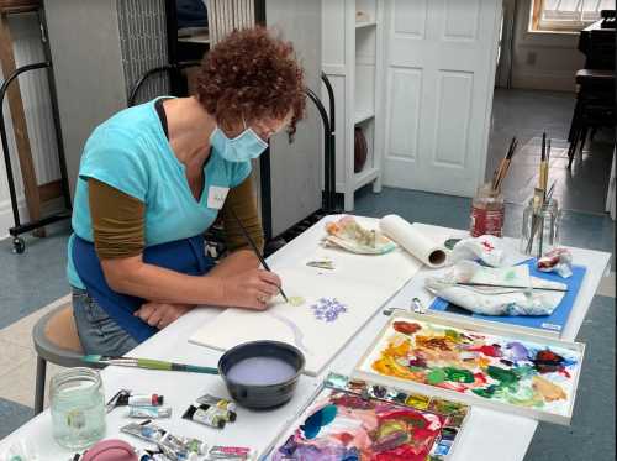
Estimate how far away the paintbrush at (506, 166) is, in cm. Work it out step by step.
Edges: (515, 136), (493, 190)
Physical size across the view ≈ 13.8 cm
Size in the image = √((515 − 493)² + (190 − 136)²) = 58 px
Focal length ≈ 670 px
Depth = focal length × physical size ÷ size in the image = 670 × 13.8 ÷ 58 = 159.4 cm
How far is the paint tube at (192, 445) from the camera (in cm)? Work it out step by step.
Edges: (180, 439), (206, 450)
Physical size across the view ≈ 3.9 cm
Size in the image = √((206 − 180)² + (450 − 439)²) = 28 px
Depth = focal length × physical size ÷ size in the image = 670 × 3.9 ÷ 28 = 93.3 cm
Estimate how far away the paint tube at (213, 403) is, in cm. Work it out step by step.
Edges: (195, 400), (234, 405)
Physical size across the view ≈ 5.8 cm
Size in the image = √((234 − 195)² + (405 − 400)²) = 39 px
Depth = focal length × physical size ÷ size in the image = 670 × 5.8 ÷ 39 = 99.6 cm
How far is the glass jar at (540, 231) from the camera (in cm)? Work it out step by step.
Edges: (545, 202), (540, 255)
Physical size across the view ≈ 12.5 cm
Size in the image = √((545 − 540)² + (255 − 202)²) = 53 px
Depth = focal length × physical size ÷ size in the image = 670 × 12.5 ÷ 53 = 158.0 cm
